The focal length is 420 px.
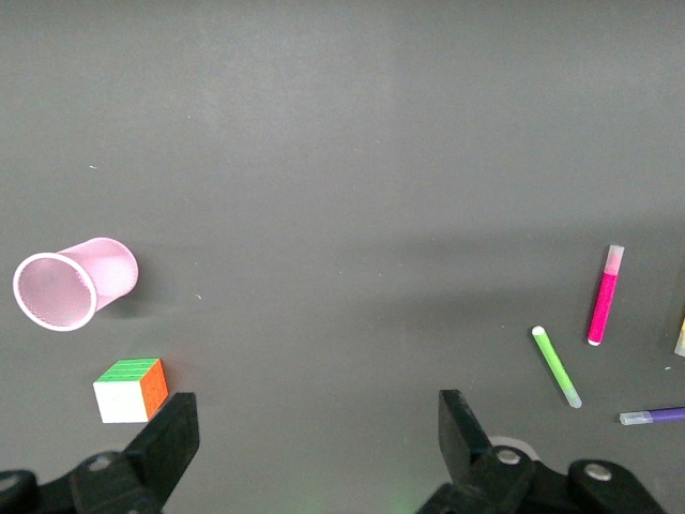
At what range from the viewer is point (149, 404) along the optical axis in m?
0.534

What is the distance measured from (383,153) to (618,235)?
302 mm

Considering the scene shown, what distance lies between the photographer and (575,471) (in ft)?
0.322

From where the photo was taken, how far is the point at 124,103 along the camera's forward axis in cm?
47.9

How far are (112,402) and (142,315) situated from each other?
0.113 meters

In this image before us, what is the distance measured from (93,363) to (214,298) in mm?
208

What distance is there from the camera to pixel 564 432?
579mm

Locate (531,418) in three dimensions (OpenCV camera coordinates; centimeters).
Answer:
(25.9, 21.8, 57.4)

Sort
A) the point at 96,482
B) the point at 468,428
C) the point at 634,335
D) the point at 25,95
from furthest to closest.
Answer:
the point at 634,335, the point at 25,95, the point at 468,428, the point at 96,482

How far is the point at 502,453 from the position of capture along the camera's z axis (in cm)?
10.7

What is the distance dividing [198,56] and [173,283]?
0.906 feet

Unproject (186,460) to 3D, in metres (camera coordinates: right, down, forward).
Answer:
(-0.054, 0.068, 0.140)

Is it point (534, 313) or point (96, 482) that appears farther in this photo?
point (534, 313)

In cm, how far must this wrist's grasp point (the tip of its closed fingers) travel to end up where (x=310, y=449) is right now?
48.9

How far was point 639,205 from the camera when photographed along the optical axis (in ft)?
1.602

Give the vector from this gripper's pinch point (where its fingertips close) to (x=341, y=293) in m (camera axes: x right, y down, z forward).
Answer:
(0.005, -0.021, 0.370)

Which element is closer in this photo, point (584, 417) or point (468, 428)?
point (468, 428)

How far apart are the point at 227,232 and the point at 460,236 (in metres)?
0.288

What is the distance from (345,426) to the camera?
1.936ft

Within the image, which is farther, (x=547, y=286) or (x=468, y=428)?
(x=547, y=286)

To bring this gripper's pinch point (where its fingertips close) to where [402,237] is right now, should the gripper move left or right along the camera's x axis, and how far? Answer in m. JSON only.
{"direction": "right", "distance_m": 0.080}

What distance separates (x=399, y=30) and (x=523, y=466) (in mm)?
458

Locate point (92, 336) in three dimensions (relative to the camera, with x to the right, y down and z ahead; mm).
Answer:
(-348, 103, 565)

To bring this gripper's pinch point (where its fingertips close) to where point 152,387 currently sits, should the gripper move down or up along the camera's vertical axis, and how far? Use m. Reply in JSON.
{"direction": "down", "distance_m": 0.103}

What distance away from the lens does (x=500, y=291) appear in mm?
525

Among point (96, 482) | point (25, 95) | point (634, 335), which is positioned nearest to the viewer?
point (96, 482)

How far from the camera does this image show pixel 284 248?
0.520m
